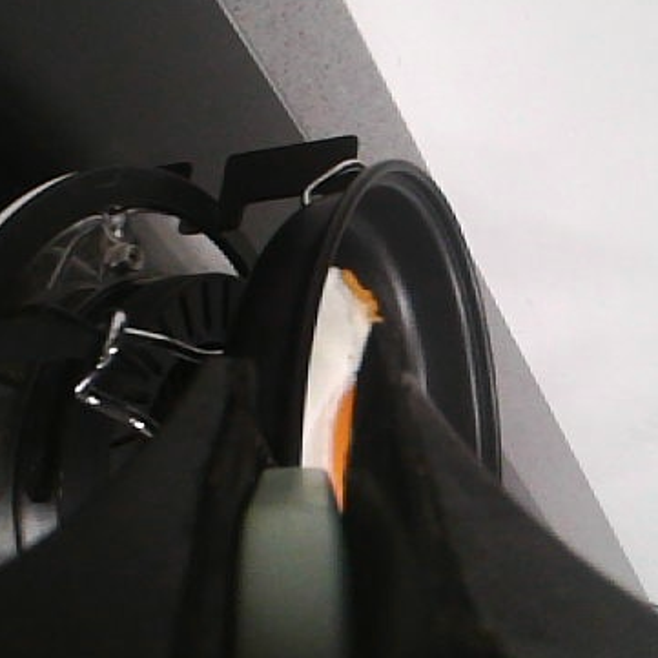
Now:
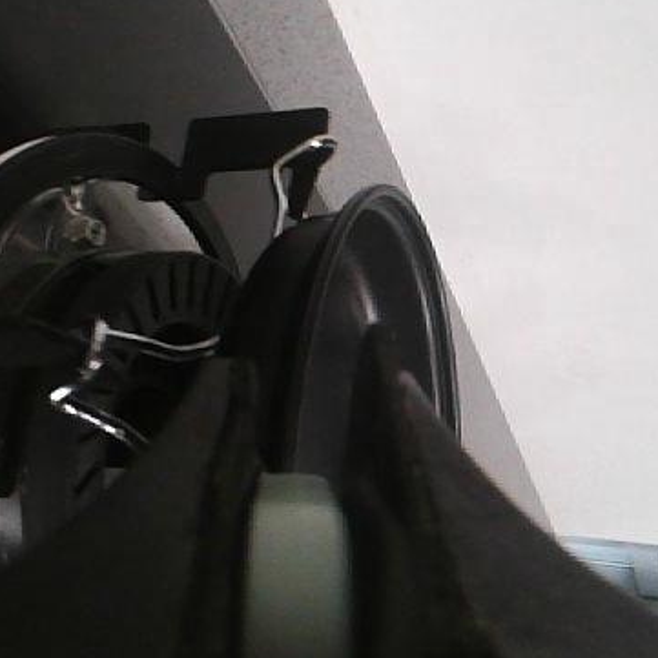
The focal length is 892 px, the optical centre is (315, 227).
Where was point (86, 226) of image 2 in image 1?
[125, 251]
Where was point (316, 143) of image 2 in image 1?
[344, 167]
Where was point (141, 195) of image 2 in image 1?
[181, 229]
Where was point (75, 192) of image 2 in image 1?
[115, 220]
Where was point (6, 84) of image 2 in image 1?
[48, 123]
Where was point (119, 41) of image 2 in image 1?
[158, 86]
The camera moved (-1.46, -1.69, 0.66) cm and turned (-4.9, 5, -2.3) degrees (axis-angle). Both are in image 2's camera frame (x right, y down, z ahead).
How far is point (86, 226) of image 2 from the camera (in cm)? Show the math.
Match in image 1: (125, 251)
Lens distortion: small
With the camera's turn undone = (125, 251) rotated by (4.9, -5, 2.3) degrees = (42, 165)
Parallax in y = 165 − 226 = -61 px
Pixels from centre = 165 − 227 = -62 px
Depth = (focal length × move down − pixels from centre × move ahead) / parallax = (892 × (-1.69) − (-62) × 0.66) / (-61) = (-1507.48 − (-40.92)) / (-61) = -1466.56 / (-61) = 24.0 cm
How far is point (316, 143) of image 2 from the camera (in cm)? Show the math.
Match in image 1: (344, 167)
Lens distortion: small
With the camera's turn undone = (344, 167) rotated by (4.9, -5, 2.3) degrees = (270, 89)
Parallax in y = 89 − 143 = -54 px
Pixels from centre = 89 − 227 = -138 px
Depth = (focal length × move down − pixels from centre × move ahead) / parallax = (892 × (-1.69) − (-138) × 0.66) / (-54) = (-1507.48 − (-91.08)) / (-54) = -1416.4 / (-54) = 26.2 cm
